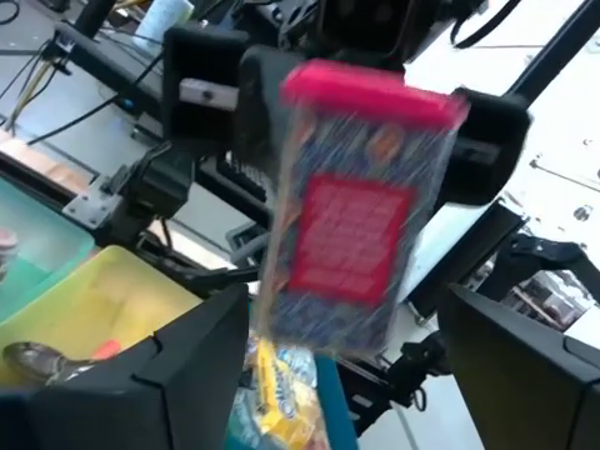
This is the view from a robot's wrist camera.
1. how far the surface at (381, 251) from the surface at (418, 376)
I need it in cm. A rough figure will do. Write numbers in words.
Seventy-seven centimetres.
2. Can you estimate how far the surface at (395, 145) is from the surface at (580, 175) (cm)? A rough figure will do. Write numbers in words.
Five hundred one centimetres.
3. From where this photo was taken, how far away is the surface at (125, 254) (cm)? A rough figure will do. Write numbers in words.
Fifty-two centimetres.
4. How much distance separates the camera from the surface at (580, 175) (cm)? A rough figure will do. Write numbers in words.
Four hundred fourteen centimetres.
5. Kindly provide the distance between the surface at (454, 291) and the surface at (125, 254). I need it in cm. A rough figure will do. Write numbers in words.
Forty-nine centimetres.
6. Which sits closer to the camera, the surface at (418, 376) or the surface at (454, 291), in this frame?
The surface at (454, 291).
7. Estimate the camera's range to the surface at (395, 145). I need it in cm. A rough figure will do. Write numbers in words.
Ten centimetres.
